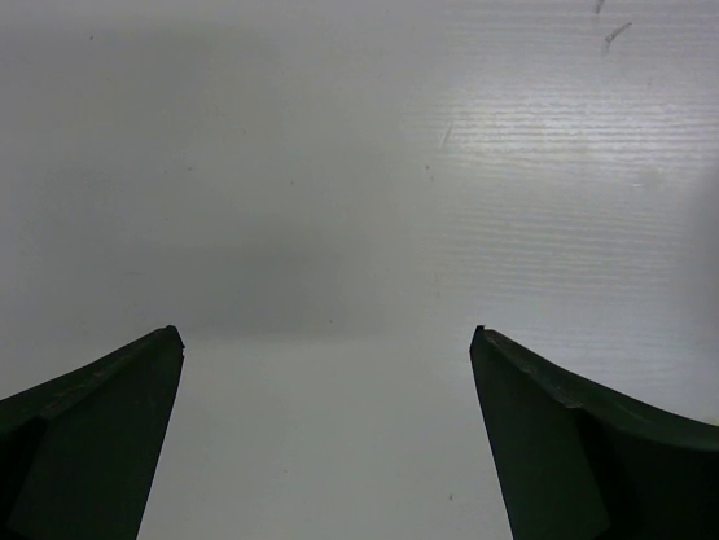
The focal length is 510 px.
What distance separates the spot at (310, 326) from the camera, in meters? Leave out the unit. 0.272
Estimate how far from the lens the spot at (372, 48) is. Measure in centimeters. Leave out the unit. 23.2
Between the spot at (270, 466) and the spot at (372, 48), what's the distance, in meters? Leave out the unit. 0.236
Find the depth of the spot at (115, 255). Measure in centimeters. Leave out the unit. 26.1
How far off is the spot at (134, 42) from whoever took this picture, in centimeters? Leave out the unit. 23.1
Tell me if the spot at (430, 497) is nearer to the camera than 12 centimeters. No
